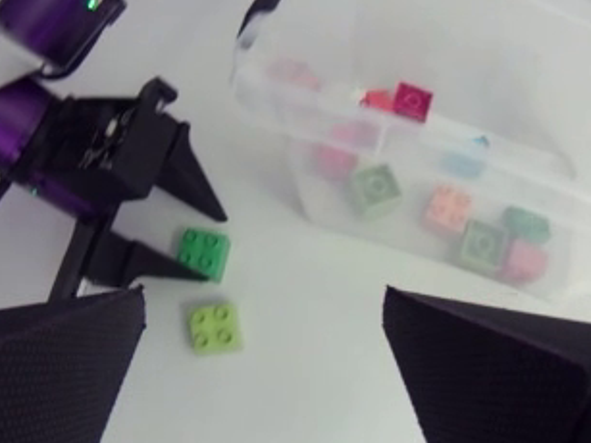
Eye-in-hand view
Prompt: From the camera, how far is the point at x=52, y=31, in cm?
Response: 17.9

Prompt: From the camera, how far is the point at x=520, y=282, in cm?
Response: 29.2

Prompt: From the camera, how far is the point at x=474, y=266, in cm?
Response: 30.2

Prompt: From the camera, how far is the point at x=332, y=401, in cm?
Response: 28.5

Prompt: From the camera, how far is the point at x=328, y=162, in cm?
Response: 22.9

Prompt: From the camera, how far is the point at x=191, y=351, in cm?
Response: 29.9

